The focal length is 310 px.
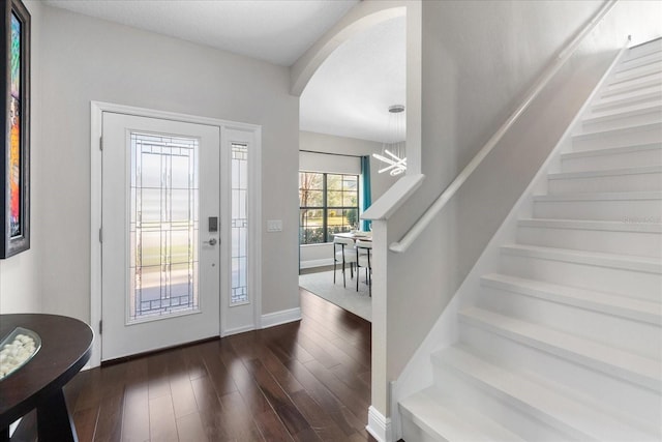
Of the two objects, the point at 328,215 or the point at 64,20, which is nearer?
the point at 64,20

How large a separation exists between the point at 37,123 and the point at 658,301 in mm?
3809

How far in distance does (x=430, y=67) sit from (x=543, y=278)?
4.71 ft

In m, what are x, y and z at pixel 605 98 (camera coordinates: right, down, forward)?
(2.56, -1.14, 2.87)

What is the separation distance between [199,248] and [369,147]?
5341 mm

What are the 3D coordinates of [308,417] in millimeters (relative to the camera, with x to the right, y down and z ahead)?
(-130, 1146, 1791)

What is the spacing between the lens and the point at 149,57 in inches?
102

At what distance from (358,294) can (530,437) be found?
10.1ft

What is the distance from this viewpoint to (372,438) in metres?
1.64

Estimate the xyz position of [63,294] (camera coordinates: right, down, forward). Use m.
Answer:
(-2.00, 0.55, 2.30)

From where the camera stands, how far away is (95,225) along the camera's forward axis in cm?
239

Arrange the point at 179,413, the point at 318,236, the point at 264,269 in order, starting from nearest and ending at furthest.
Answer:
the point at 179,413 < the point at 264,269 < the point at 318,236

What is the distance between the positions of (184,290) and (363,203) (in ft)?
16.5

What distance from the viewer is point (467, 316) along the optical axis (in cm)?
187

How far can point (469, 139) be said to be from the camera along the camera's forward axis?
201 centimetres

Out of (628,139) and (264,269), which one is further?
(264,269)

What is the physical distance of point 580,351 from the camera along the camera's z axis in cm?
139

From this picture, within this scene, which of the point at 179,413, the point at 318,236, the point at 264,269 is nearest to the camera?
the point at 179,413

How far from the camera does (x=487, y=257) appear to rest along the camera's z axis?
209 centimetres

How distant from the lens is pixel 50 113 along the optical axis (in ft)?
7.29

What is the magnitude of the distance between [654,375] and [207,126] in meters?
3.24

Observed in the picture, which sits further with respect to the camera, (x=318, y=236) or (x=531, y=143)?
(x=318, y=236)

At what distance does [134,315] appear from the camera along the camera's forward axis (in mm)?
2574
